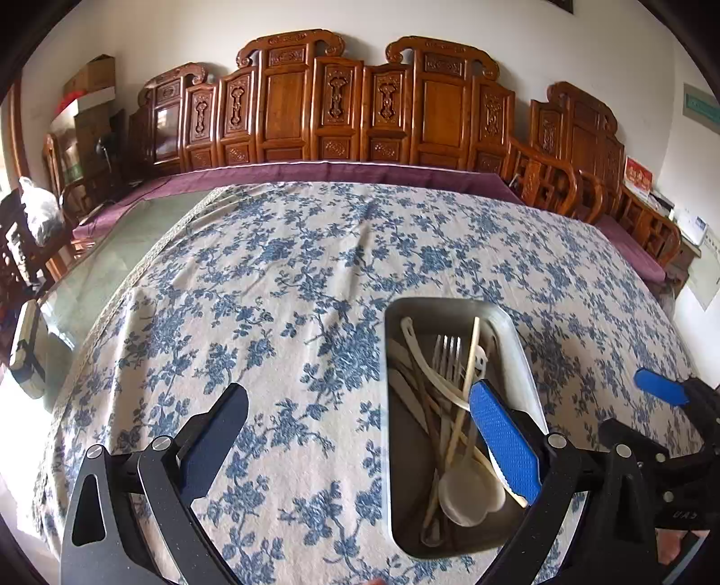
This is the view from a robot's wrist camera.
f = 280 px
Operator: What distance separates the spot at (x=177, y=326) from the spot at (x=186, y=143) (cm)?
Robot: approximately 135.9cm
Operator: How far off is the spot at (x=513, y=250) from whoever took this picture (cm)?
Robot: approximately 42.0cm
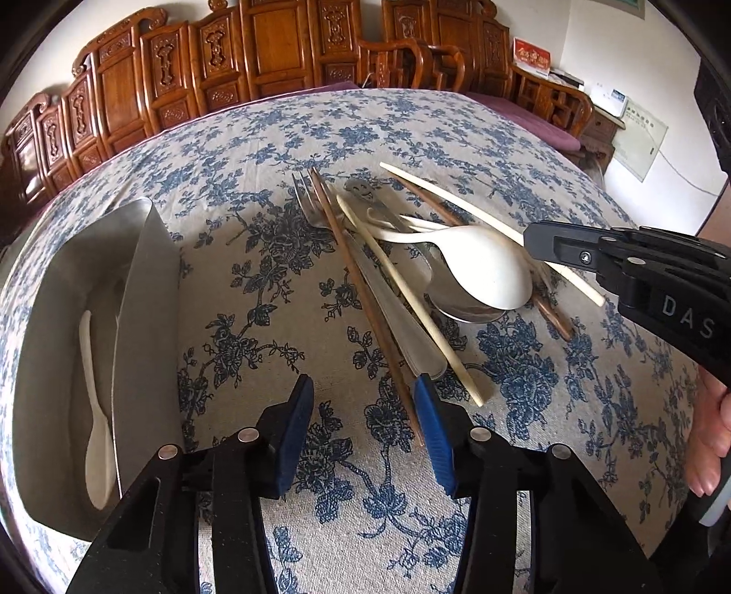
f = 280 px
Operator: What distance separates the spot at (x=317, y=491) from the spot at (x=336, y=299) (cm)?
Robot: approximately 10.4cm
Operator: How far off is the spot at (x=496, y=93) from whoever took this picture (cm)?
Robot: approximately 100.7cm
